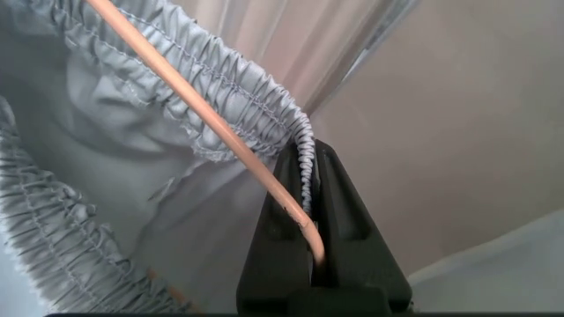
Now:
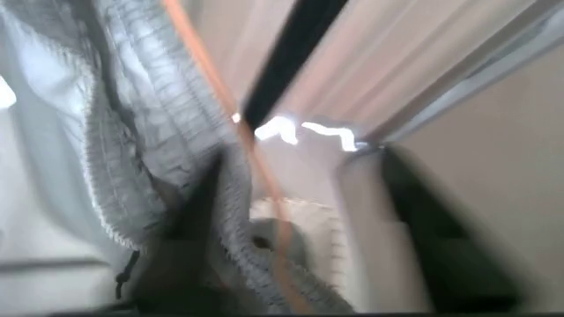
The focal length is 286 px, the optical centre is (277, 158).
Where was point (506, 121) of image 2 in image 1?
[392, 73]
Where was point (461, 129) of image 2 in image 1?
[362, 87]
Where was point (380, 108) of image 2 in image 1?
[303, 86]
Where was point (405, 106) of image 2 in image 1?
[324, 80]
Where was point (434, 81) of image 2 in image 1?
[341, 53]
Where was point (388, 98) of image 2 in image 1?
[307, 74]
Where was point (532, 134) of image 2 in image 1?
[411, 79]
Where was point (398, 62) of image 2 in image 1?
[307, 37]
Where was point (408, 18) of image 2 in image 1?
out of view
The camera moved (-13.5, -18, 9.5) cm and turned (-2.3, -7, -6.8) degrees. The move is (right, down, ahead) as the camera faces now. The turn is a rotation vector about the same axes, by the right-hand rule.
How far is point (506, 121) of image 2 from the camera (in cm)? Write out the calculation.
Same point in image 1: (392, 73)
Lens distortion: too large to triangulate
Estimated depth ≈ 88.7 cm
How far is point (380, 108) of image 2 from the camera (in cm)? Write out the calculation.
Same point in image 1: (303, 86)
Lens distortion: small
With the camera's turn undone = (303, 86) rotated by (2.3, 7, 6.8) degrees = (349, 78)
Shift in x = 349 − 380 = -31 px
Pixels from centre = 349 − 277 = 72 px
Depth = (focal length × move right − pixels from centre × move ahead) ÷ shift = (286 × (-13.5) − 72 × 9.5) ÷ (-31) = (-3861 − 684) ÷ (-31) = -4545 ÷ (-31) = 146.6 cm
